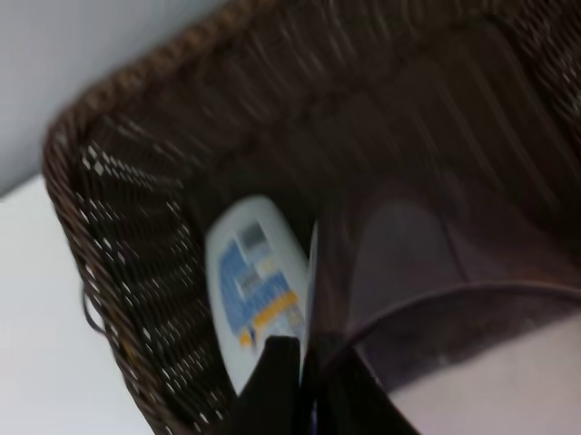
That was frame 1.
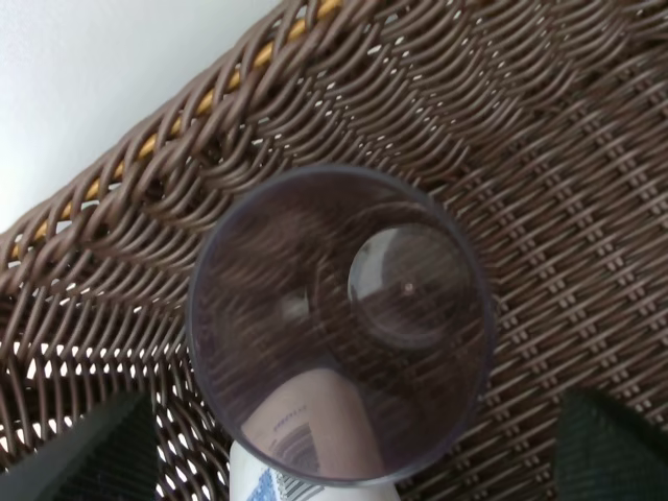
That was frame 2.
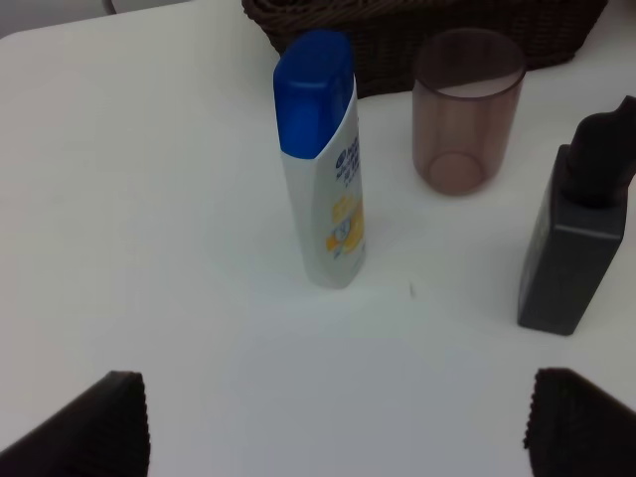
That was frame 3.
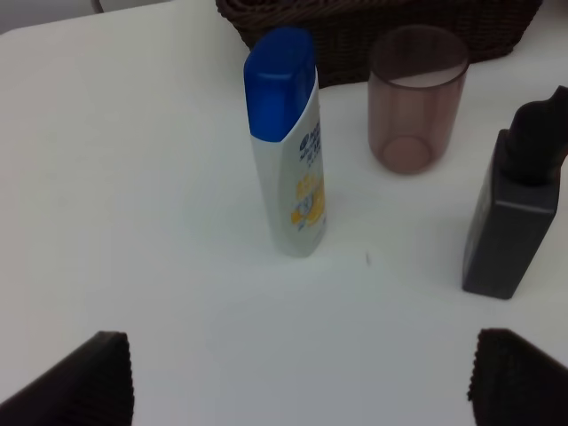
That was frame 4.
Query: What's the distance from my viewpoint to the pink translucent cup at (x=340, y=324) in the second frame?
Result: 0.235 metres, roughly.
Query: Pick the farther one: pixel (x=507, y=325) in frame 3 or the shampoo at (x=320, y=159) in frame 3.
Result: That would be pixel (x=507, y=325) in frame 3.
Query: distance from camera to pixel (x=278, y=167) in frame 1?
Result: I'd say 0.350 metres.
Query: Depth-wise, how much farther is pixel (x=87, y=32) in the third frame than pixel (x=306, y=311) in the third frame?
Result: Roughly 0.197 metres farther from the camera.
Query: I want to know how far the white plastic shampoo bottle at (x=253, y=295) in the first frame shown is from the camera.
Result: That's 0.274 metres.
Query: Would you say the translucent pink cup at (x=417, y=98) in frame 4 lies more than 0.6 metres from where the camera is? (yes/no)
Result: no
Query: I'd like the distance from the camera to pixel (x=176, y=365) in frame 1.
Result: I'd estimate 0.294 metres.
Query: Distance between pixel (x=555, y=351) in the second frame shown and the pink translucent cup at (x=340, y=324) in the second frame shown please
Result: Somewhere around 0.076 metres.
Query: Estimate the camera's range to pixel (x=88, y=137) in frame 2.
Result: Maybe 0.262 metres.
